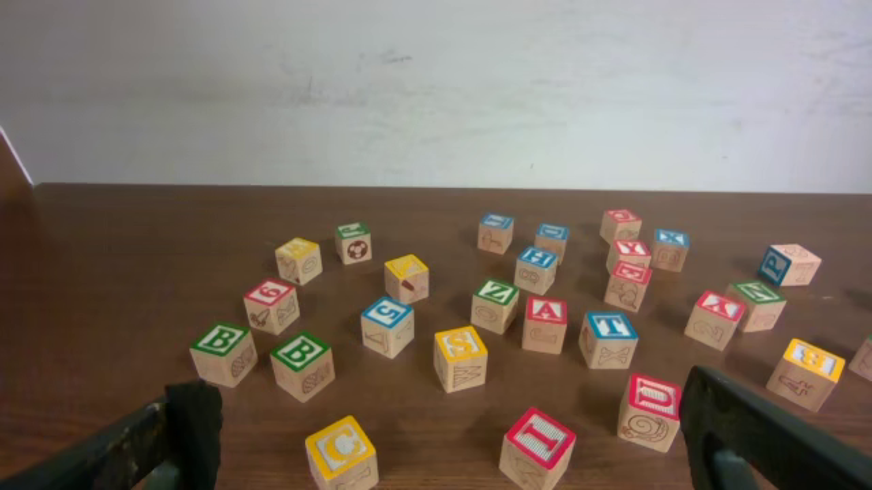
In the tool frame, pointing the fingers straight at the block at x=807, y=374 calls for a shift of 251 millimetres to the right and 136 millimetres down.
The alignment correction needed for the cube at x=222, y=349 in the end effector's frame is 147 millimetres to the left and 124 millimetres down.
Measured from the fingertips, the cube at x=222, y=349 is 256 millimetres away.
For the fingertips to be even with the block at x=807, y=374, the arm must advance 158 millimetres.
